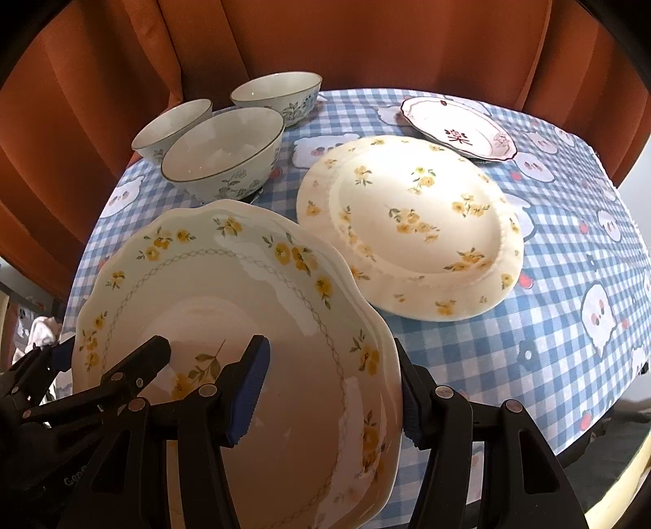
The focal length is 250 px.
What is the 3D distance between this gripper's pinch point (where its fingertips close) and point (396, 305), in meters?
0.054

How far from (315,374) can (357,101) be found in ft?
1.371

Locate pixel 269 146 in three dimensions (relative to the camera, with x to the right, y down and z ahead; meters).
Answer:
(-0.043, -0.105, 0.176)

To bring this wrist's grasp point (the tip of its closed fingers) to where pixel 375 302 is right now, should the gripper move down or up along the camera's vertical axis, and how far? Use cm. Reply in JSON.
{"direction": "up", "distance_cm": 2.2}

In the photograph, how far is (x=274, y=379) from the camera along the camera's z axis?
11.6 cm

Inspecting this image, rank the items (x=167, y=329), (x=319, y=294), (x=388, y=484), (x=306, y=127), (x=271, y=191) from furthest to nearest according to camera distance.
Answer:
(x=306, y=127)
(x=271, y=191)
(x=167, y=329)
(x=319, y=294)
(x=388, y=484)

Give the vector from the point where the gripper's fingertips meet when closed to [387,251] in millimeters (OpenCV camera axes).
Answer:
(51, -59, 68)

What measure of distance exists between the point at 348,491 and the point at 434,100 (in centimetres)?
46.8

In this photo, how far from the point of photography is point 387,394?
3.21 inches

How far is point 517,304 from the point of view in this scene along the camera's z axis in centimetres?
17.8

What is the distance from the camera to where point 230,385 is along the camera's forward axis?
7.7cm

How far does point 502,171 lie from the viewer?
10.23 inches

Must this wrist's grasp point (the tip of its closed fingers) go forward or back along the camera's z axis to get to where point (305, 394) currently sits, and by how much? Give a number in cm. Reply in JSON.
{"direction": "back", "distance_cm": 2.0}

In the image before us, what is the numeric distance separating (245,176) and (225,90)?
0.321 m

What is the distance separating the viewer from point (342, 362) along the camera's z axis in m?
0.102

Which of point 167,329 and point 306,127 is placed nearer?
point 167,329

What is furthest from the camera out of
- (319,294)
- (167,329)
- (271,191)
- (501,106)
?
(501,106)

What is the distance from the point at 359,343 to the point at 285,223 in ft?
0.203

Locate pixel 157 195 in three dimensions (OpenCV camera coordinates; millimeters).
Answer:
(-224, -113, 271)

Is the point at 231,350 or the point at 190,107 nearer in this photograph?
the point at 231,350

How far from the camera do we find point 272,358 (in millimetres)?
119

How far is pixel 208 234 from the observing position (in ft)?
0.422

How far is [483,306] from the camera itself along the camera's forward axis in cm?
14.6

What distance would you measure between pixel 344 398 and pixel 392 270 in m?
0.102

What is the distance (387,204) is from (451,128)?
0.722 ft

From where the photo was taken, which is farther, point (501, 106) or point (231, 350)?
point (501, 106)

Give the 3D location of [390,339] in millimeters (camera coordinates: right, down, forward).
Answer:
(25, 22, 89)
